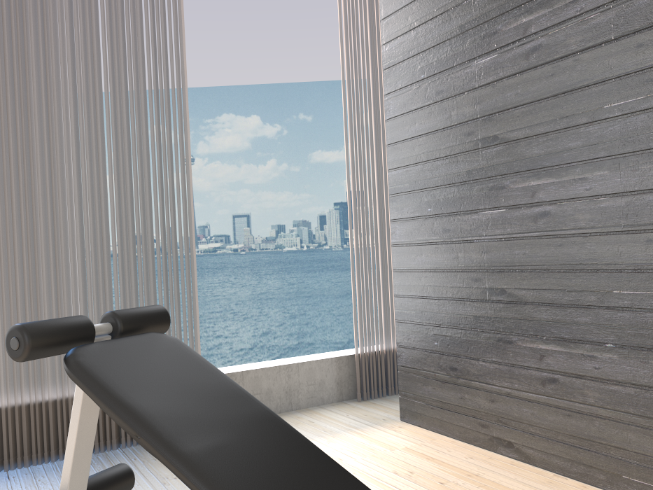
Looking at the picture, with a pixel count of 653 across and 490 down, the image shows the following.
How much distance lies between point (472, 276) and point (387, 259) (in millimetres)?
1067

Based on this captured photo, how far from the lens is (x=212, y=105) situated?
3235cm

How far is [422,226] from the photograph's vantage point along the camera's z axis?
9.60 feet

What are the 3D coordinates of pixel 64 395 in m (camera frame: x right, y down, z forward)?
(-1.17, 0.67, 2.75)

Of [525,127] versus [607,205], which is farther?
[525,127]

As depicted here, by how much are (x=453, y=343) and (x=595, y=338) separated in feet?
2.39

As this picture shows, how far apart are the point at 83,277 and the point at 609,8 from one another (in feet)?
7.78

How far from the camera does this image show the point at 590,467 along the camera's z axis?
7.18ft

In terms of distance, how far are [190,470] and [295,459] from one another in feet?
0.82

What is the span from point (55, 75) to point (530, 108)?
205 centimetres

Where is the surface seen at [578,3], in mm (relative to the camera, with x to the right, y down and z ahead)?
(871, -836, 2169)

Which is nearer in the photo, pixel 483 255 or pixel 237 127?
pixel 483 255

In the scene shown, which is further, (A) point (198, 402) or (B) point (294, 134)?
(B) point (294, 134)

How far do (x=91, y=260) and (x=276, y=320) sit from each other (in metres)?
29.7

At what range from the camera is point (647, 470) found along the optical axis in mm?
2006

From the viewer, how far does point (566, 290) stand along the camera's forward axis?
2249 mm

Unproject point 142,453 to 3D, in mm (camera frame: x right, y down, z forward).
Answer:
(-834, 943, 2788)

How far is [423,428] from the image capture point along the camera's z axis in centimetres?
297

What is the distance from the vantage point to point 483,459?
8.22 feet

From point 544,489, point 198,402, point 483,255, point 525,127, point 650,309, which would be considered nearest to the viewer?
point 198,402

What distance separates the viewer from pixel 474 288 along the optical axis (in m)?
2.64

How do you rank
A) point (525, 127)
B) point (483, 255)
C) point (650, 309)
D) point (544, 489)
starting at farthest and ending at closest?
point (483, 255)
point (525, 127)
point (544, 489)
point (650, 309)

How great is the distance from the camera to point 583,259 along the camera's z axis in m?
2.18
